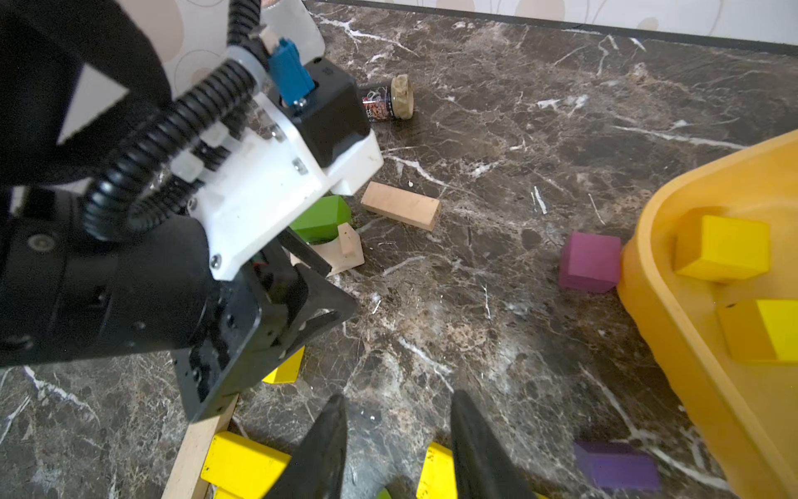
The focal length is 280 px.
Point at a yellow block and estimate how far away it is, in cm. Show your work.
Position in the image: (721, 246)
Edges: (719, 282), (727, 217)
Span in pixels = sqrt((727 - 719)^2 + (282 - 217)^2) = 65 px
Actual span: about 3.8 cm
Distance = focal length * actual span / span in pixels = 280 * 3.8 / 65 = 16.4 cm
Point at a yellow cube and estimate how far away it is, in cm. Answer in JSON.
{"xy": [286, 376], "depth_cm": 23.5}
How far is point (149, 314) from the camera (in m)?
0.102
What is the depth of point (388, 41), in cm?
36.8
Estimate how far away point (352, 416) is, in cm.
22.2
